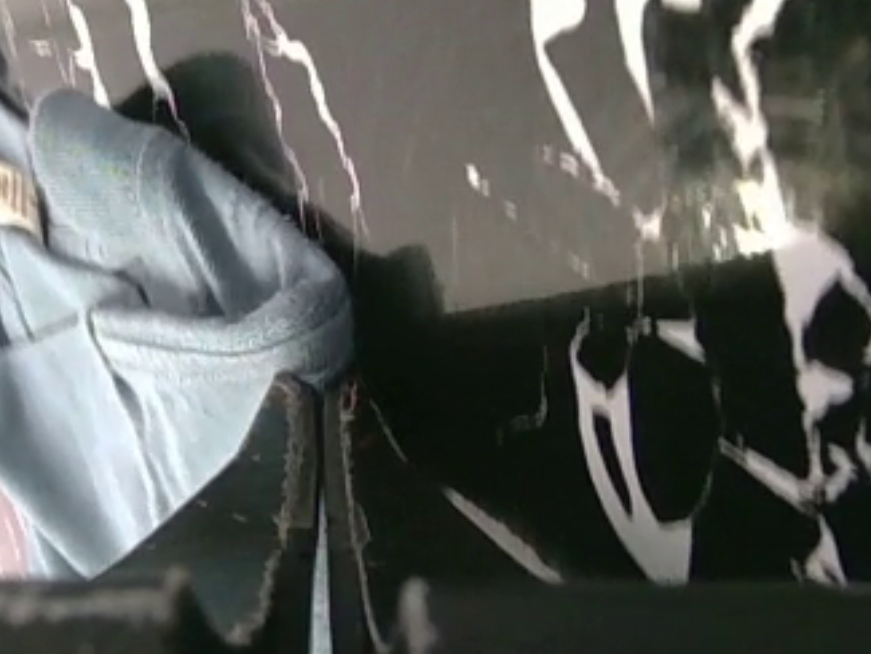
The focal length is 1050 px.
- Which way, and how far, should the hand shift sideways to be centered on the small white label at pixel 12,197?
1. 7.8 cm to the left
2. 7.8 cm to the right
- 1. 7.8 cm to the left
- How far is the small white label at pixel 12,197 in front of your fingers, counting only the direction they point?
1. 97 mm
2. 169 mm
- 1. 97 mm
